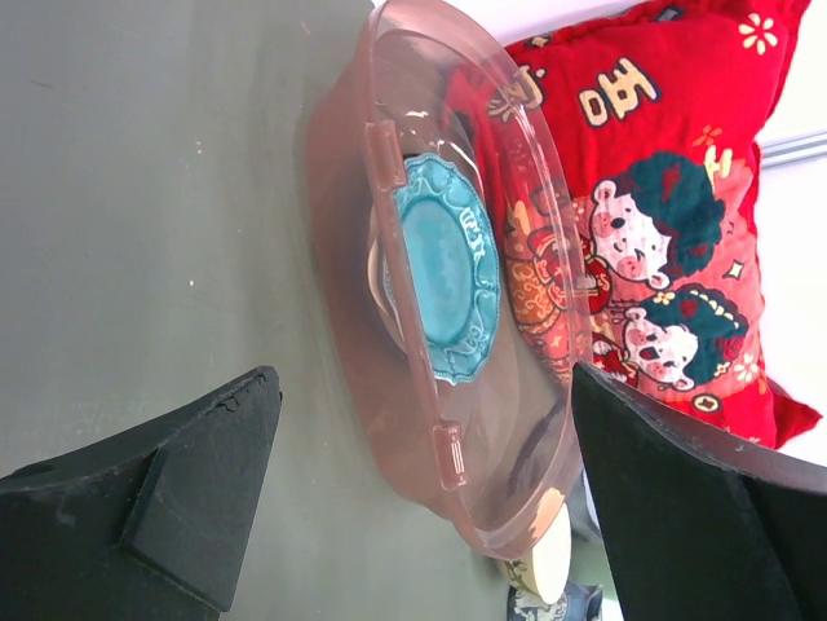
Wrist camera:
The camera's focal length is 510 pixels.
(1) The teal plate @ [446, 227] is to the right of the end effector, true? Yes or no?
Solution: yes
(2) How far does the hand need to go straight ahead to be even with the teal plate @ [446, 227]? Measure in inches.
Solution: 11.6 inches
